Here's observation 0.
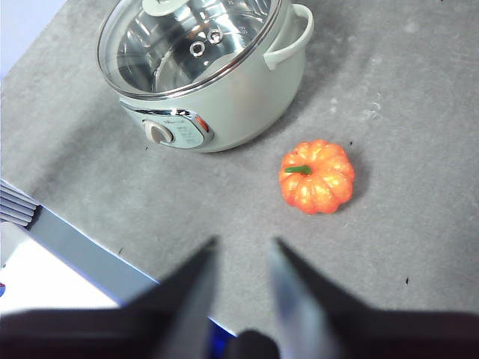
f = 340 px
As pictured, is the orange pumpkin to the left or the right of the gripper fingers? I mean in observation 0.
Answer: Right.
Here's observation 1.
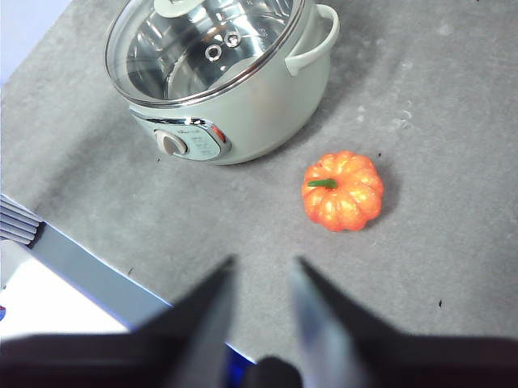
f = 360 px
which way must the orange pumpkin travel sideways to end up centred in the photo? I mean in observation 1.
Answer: Left.
